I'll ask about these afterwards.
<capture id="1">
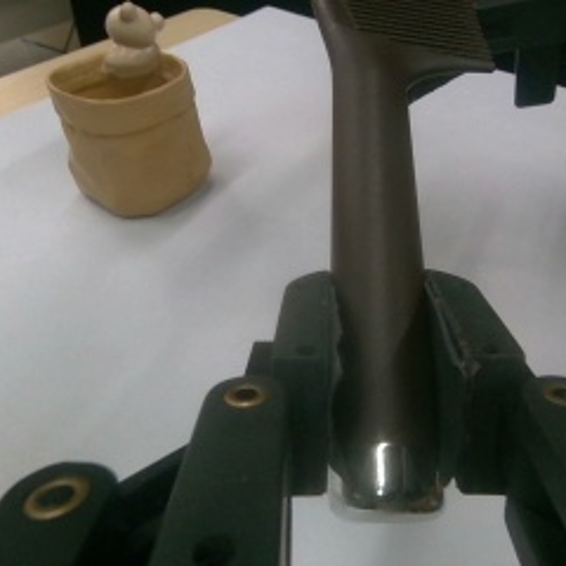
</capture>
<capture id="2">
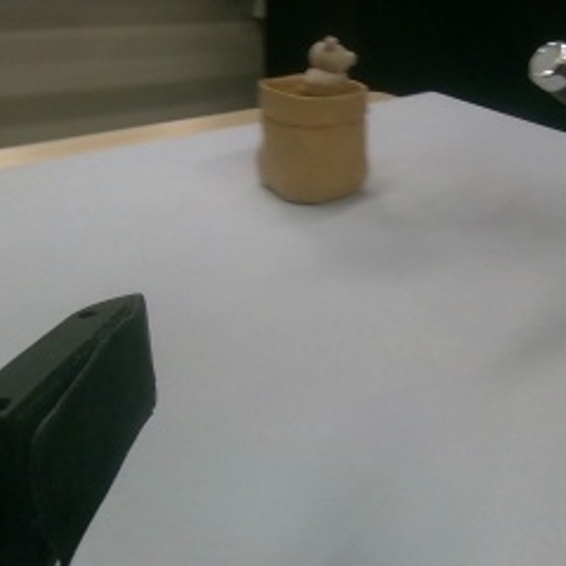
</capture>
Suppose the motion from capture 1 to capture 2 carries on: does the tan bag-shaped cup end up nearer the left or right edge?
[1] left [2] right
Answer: [2] right
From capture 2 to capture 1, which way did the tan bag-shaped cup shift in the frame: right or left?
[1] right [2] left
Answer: [2] left
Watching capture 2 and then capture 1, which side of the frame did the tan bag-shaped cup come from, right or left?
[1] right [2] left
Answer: [1] right
